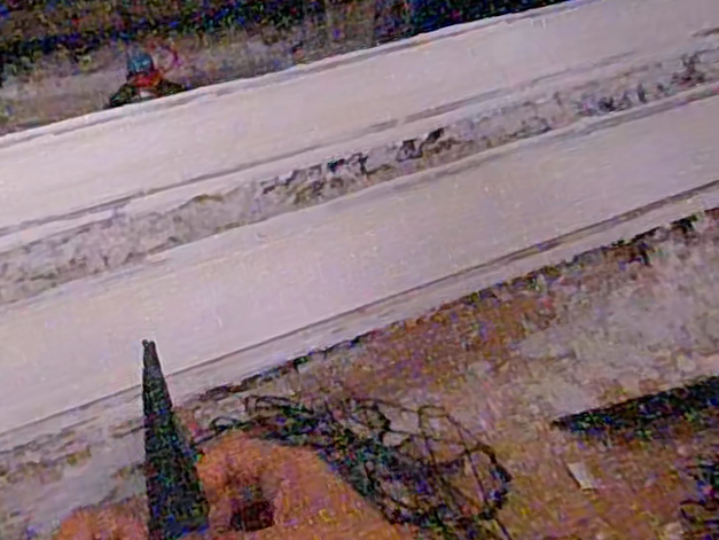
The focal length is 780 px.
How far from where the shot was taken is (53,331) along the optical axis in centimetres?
54.3

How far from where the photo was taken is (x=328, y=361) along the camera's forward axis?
0.564 meters

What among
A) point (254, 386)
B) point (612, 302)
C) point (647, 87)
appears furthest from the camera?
point (647, 87)

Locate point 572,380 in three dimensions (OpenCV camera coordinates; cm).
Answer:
(14.8, 7.6, 57.0)

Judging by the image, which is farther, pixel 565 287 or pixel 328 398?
pixel 565 287

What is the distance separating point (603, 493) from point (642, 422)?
0.222ft

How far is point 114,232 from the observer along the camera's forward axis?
0.609 m

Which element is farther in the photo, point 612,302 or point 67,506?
point 612,302

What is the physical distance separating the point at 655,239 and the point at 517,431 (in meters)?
0.227

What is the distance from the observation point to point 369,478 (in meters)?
0.498

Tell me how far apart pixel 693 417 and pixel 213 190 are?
39.2 cm

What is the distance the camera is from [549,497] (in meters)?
0.500

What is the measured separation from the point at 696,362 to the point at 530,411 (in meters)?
0.132

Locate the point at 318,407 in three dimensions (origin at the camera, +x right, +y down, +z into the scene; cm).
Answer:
(-2.9, 9.2, 53.4)

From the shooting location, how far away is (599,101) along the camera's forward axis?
0.790m

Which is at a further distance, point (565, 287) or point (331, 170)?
point (331, 170)

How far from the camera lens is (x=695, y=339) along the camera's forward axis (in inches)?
23.44

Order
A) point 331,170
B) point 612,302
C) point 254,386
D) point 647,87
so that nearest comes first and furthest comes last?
point 254,386, point 612,302, point 331,170, point 647,87

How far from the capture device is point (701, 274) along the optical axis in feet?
2.120

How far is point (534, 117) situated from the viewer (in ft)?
2.549

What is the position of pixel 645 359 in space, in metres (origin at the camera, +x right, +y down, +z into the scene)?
(0.203, 0.063, 0.585)

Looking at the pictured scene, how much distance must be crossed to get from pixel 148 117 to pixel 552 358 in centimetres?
43.0

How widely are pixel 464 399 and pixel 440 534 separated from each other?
3.94 inches
